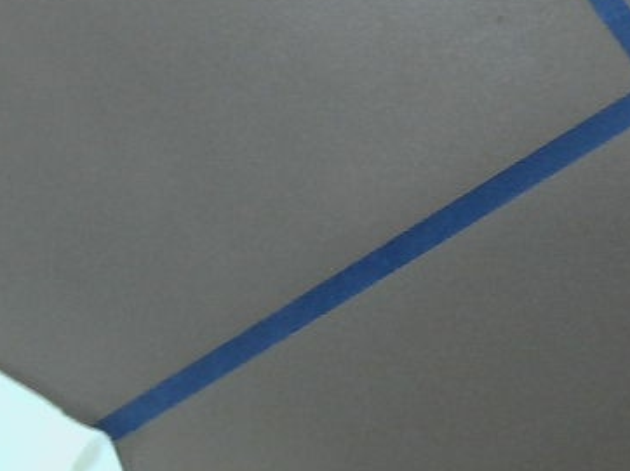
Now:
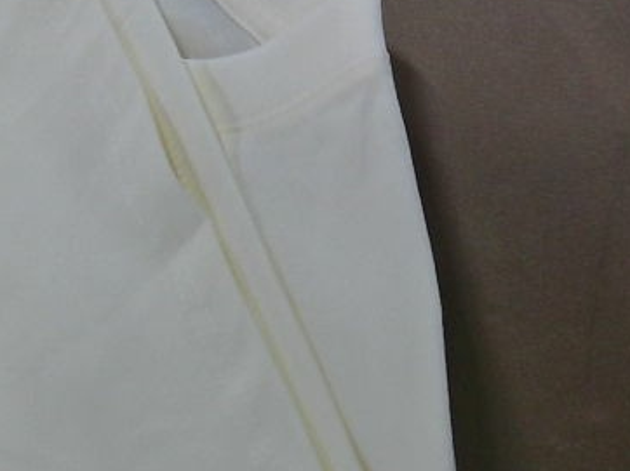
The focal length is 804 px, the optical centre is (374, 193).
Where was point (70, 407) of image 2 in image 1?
out of view
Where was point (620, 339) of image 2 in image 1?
out of view
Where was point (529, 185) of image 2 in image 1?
out of view
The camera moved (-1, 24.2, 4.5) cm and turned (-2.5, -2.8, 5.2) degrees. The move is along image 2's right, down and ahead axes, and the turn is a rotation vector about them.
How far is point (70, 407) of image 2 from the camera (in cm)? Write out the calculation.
In image 1: out of view, so can't triangulate
Estimated depth ≈ 24.3 cm
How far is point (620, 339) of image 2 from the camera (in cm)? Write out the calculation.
In image 1: out of view, so can't triangulate
Estimated depth ≈ 20.5 cm
